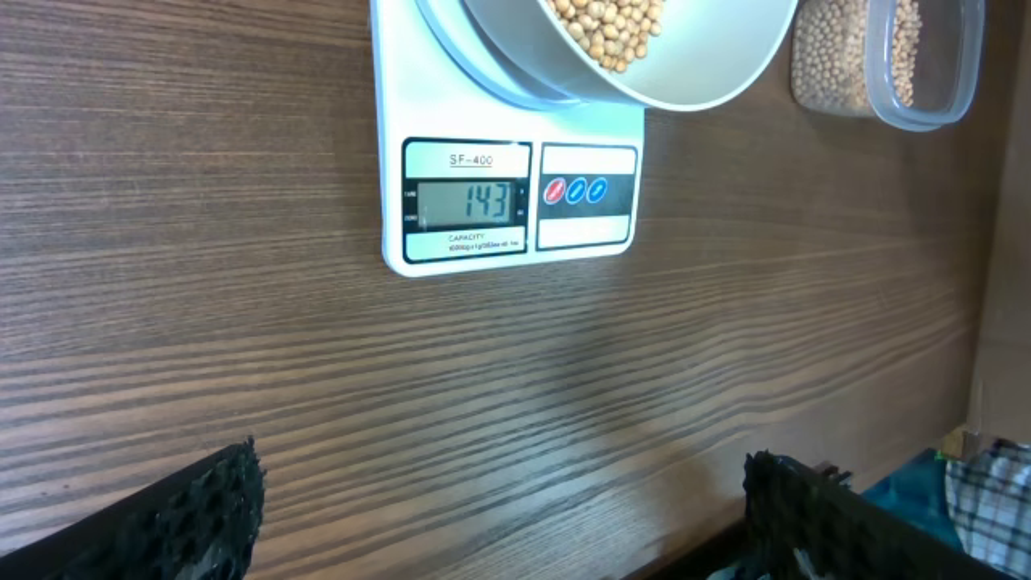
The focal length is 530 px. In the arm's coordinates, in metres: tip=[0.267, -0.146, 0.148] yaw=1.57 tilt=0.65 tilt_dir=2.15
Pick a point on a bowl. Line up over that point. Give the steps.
Bowl: at (714, 47)
Going straight down, the gripper lands at: (318, 328)
Error right in the image ≈ 0.159 m
Error up in the image ≈ 0.128 m
Image right, in the arm's axes = (cos(yaw), sin(yaw)) = (cos(1.57), sin(1.57)) = (0.001, 1.000)
Image up, in the arm's axes = (-sin(yaw), cos(yaw)) = (-1.000, 0.001)
Move = error right × image right + error up × image up = 0.159 × (0.001, 1.000) + 0.128 × (-1.000, 0.001) = (-0.128, 0.159) m
Goal = tip + move = (0.267, -0.146) + (-0.128, 0.159) = (0.139, 0.013) m
Length of the move = √((-0.128)² + 0.159²) = 0.204 m
Lined up to begin with (within 0.02 m)? 0.204 ≥ 0.02, so no
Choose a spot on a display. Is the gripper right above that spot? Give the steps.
Display: at (456, 202)
Going straight down, the gripper lands at: (318, 328)
Error right in the image ≈ 0.059 m
Error up in the image ≈ 0.057 m
Image right, in the arm's axes = (cos(yaw), sin(yaw)) = (cos(1.57), sin(1.57)) = (0.001, 1.000)
Image up, in the arm's axes = (-sin(yaw), cos(yaw)) = (-1.000, 0.001)
Move = error right × image right + error up × image up = 0.059 × (0.001, 1.000) + 0.057 × (-1.000, 0.001) = (-0.057, 0.059) m
Goal = tip + move = (0.267, -0.146) + (-0.057, 0.059) = (0.210, -0.087) m
Length of the move = √((-0.057)² + 0.059²) = 0.082 m
Lined up (within 0.02 m)? 0.082 ≥ 0.02, so no
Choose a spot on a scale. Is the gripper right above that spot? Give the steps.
Scale: at (509, 158)
Going straight down, the gripper lands at: (318, 328)
Error right in the image ≈ 0.086 m
Error up in the image ≈ 0.078 m
Image right, in the arm's axes = (cos(yaw), sin(yaw)) = (cos(1.57), sin(1.57)) = (0.001, 1.000)
Image up, in the arm's axes = (-sin(yaw), cos(yaw)) = (-1.000, 0.001)
Move = error right × image right + error up × image up = 0.086 × (0.001, 1.000) + 0.078 × (-1.000, 0.001) = (-0.078, 0.086) m
Goal = tip + move = (0.267, -0.146) + (-0.078, 0.086) = (0.189, -0.060) m
Length of the move = √((-0.078)² + 0.086²) = 0.116 m
Lined up (within 0.02 m)? 0.116 ≥ 0.02, so no
